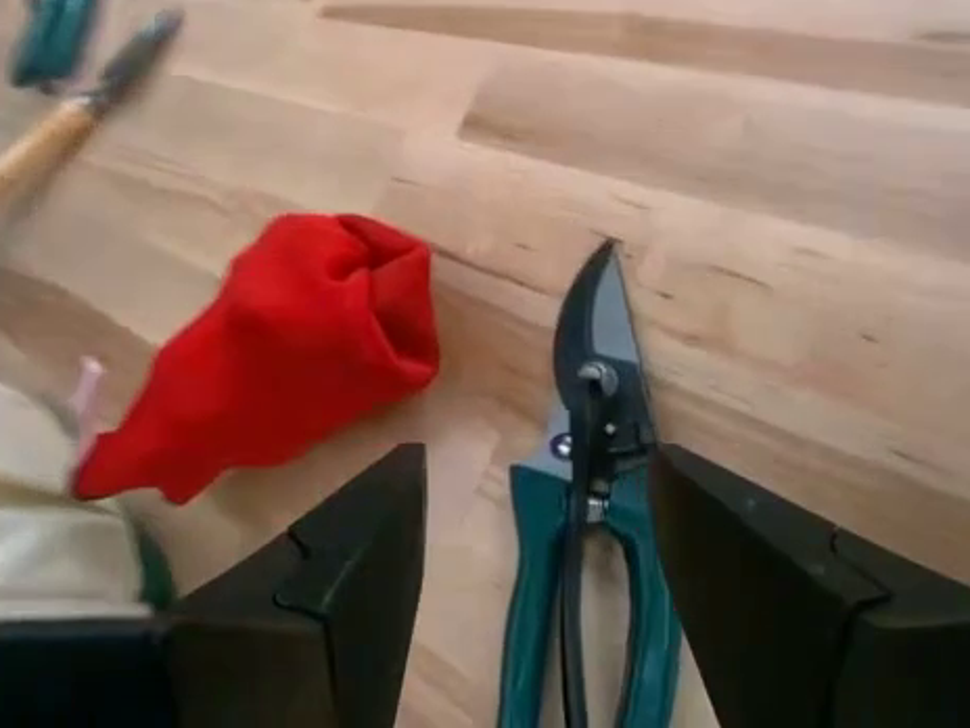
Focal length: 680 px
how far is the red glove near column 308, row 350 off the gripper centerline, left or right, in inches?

Roughly 2.6 in to the left.

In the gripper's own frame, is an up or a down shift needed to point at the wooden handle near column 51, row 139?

It's up in the gripper's frame.

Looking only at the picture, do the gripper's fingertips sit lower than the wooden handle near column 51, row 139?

Yes.

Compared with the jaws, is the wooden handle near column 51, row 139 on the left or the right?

The wooden handle near column 51, row 139? left.

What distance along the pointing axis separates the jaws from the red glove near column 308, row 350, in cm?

Approx. 9.5 cm.

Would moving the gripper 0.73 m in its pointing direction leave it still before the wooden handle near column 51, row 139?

No.

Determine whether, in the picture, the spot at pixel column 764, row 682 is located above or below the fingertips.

In the picture, the spot at pixel column 764, row 682 is below the fingertips.

